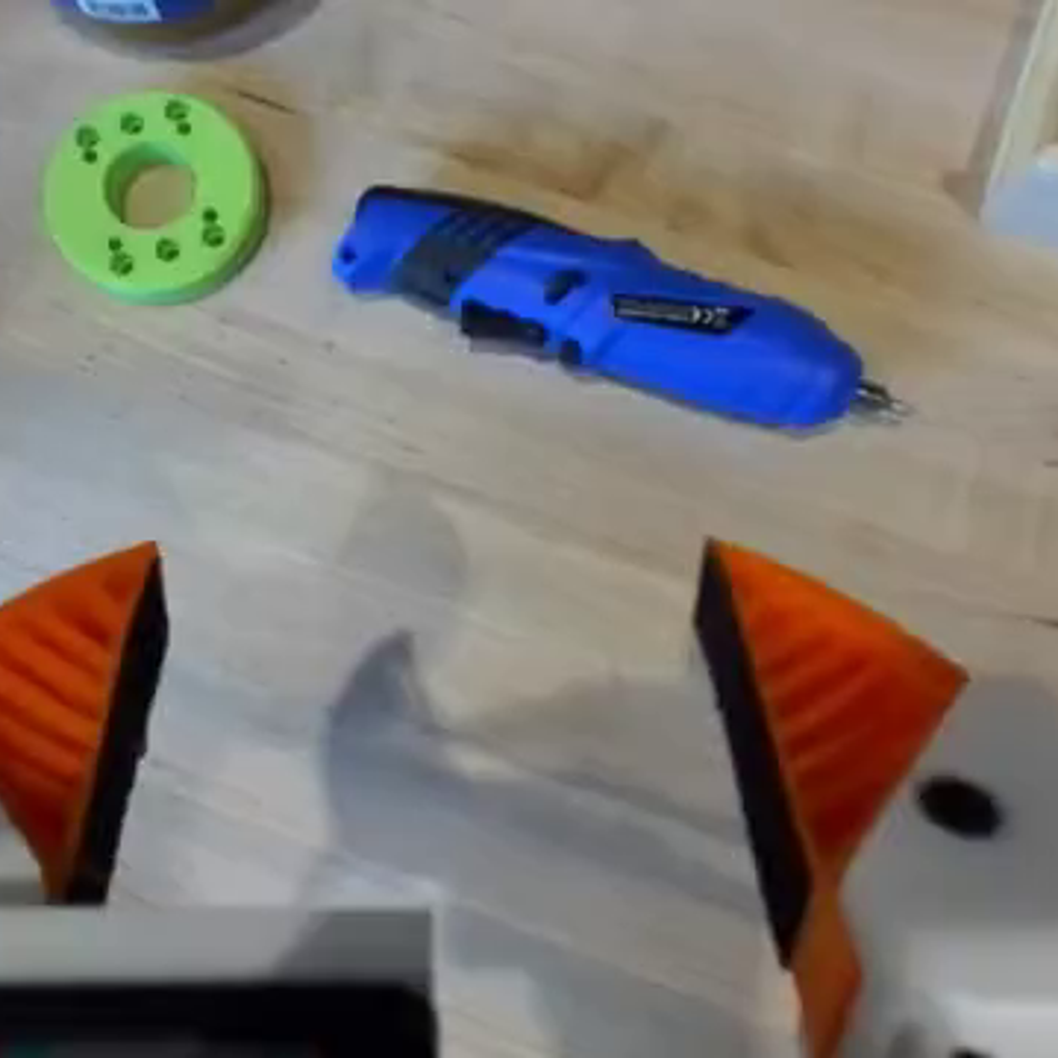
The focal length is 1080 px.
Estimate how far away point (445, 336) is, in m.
0.444
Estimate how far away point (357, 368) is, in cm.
44.3
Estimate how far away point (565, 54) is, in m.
0.460
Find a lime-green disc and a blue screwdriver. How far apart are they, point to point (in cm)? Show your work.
Lime-green disc: at (157, 265), depth ≈ 43.3 cm
Blue screwdriver: at (551, 292), depth ≈ 40.5 cm
Offset in the image plane ≈ 15.6 cm
Depth offset = 43.3 − 40.5 = 2.8 cm
Straight-line distance = √(offset in the image plane² + depth offset²) = √(15.6² + 2.8²) = 15.8 cm
